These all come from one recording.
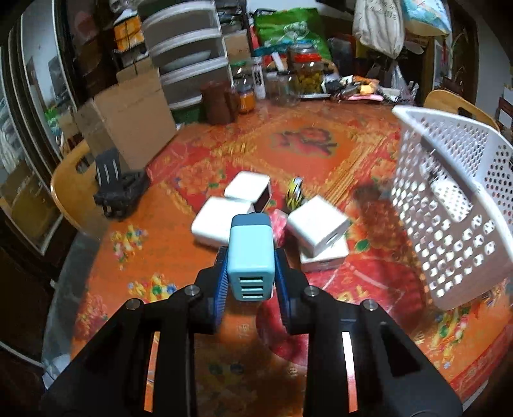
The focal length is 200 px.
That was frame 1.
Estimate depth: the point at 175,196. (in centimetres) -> 31.2 centimeters
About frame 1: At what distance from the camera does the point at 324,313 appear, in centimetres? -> 5.9 centimeters
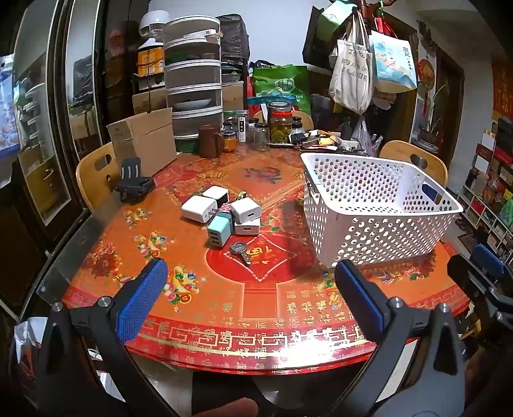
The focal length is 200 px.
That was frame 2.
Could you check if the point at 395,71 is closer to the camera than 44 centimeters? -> No
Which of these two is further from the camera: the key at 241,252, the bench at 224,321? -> The key
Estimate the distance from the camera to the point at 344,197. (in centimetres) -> 41.8 centimeters
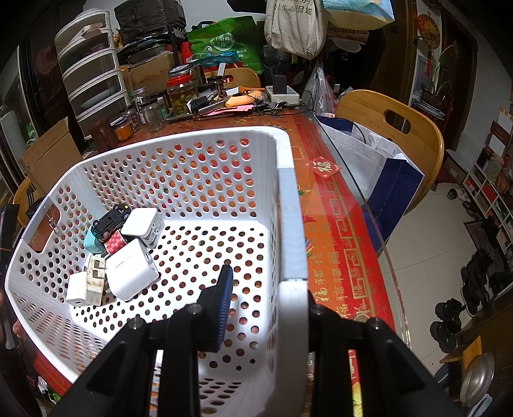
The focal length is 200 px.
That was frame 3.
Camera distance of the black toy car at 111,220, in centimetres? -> 21.4 centimeters
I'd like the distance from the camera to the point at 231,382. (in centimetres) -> 12.7 centimeters
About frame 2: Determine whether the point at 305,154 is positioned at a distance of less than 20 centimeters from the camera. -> No
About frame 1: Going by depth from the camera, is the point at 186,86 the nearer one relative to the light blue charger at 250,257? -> No
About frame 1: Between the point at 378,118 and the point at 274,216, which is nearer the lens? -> The point at 274,216
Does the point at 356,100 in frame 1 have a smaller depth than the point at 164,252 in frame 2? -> No
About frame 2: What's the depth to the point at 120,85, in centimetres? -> 89.4 centimeters
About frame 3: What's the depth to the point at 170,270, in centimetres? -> 20.9 centimeters
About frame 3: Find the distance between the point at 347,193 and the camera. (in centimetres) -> 27.9 centimeters
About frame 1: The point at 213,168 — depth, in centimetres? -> 34.8 centimeters
